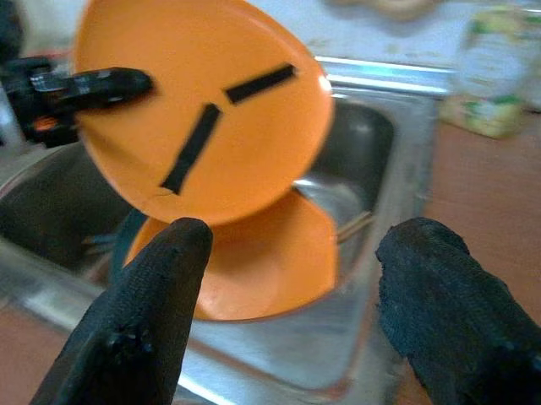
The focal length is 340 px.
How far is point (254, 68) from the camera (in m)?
0.346
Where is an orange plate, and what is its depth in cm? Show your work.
Position in the image: (199, 48)
Edges: (85, 112), (331, 112)
Size in the image = 331 - 85 = 246 px
Real size ~ 21.7 cm
Depth = focal length * real size / size in the image = 340 * 21.7 / 246 = 30.0 cm
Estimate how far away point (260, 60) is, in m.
0.348
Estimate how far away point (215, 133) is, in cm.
32.0
